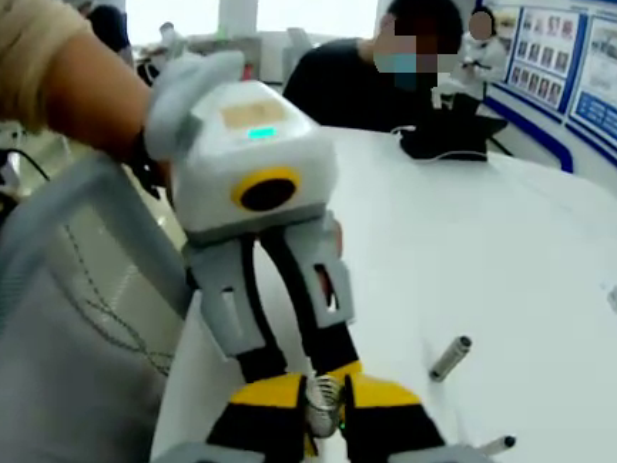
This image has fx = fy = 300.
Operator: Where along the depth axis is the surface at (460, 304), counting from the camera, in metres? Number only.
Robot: 0.287
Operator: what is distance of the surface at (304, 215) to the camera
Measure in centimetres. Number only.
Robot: 15.8
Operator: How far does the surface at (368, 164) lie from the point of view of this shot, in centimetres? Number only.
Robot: 52.9
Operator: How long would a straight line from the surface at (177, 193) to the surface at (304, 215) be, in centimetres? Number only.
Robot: 6.7
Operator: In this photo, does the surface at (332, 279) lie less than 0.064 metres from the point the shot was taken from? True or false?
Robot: False
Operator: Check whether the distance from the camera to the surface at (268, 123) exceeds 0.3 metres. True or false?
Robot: False
